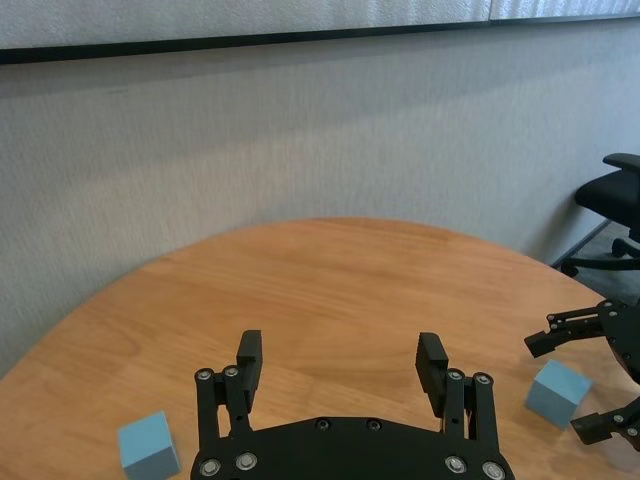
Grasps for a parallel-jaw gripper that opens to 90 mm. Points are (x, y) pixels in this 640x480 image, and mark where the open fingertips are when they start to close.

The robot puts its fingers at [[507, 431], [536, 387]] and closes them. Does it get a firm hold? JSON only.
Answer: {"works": false, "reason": "finger_hits_object"}

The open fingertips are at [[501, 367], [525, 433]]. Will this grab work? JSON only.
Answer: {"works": false, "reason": "slips"}

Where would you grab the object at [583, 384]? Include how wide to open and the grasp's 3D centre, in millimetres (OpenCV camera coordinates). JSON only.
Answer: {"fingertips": [[504, 372], [612, 439]], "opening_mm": 78, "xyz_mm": [181, 121, 295]}

